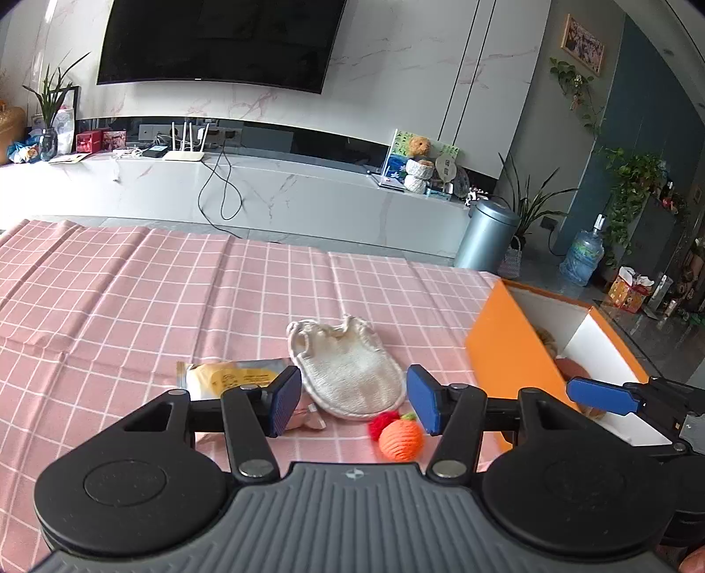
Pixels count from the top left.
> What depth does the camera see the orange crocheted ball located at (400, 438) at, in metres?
Approximately 0.274 m
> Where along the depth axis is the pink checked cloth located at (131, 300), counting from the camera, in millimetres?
Approximately 370 mm
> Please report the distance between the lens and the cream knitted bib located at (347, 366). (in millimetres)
Approximately 359 mm
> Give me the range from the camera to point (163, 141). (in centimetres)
Approximately 136.2 cm
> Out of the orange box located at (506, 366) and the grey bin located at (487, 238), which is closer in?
The orange box
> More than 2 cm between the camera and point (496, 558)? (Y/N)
Y
